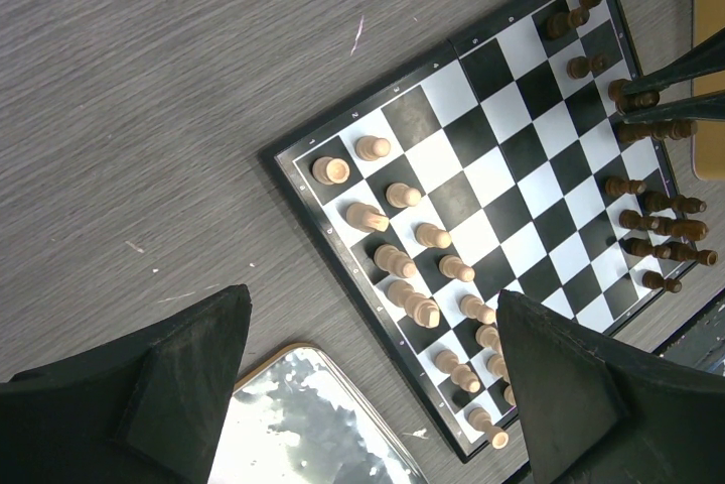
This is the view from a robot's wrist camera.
Which side of the image centre has room free of the dark brown pawn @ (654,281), left or right? Answer: left
If the gripper moved a little to the left in this view, would it get closer to the dark brown pawn? Answer: no
